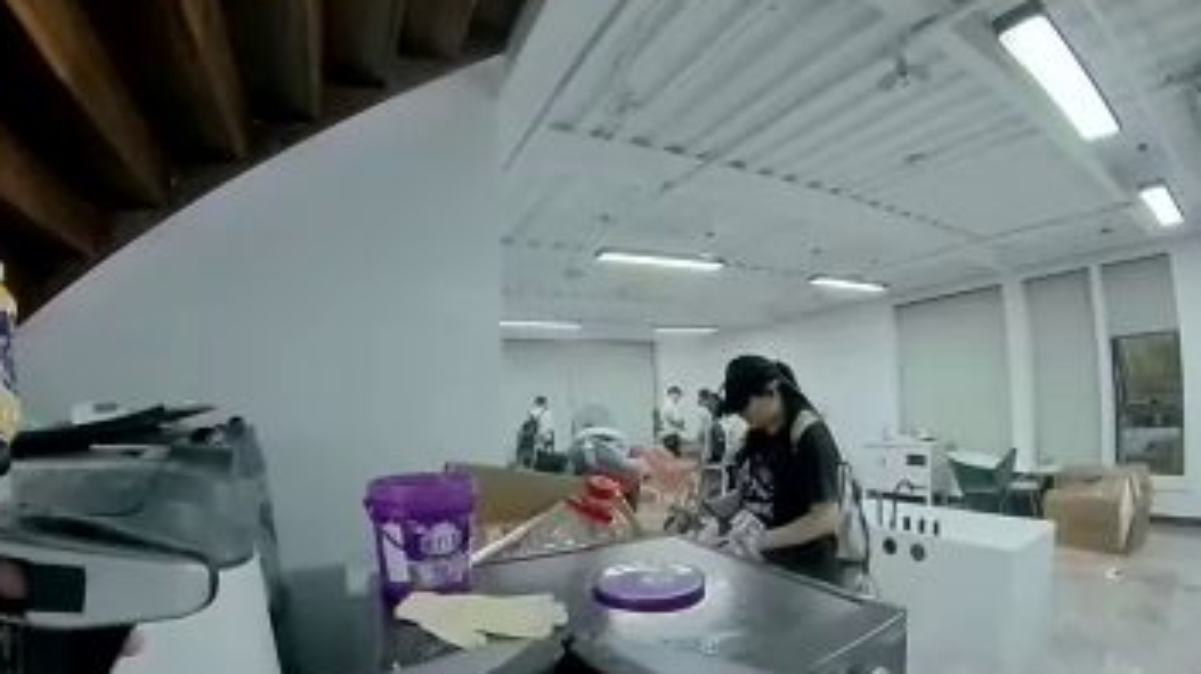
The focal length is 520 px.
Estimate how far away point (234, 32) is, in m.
1.058
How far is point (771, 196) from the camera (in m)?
3.415
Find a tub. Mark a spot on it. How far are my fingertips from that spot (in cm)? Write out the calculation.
Where the fingertips would meet: pixel (533, 636), depth ≈ 10.7 cm
Tub: pixel (419, 535), depth ≈ 68.6 cm
Ahead = object depth − fingertip depth = 68.6 − 10.7 = 57.9 cm
Right of the fingertips ≈ -19.4 cm
Down from the fingertips ≈ 14.5 cm
Total distance = √(ahead² + right² + down²) = √(57.9² + (-19.4)² + 14.5²) = 62.8 cm
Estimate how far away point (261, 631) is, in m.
0.507
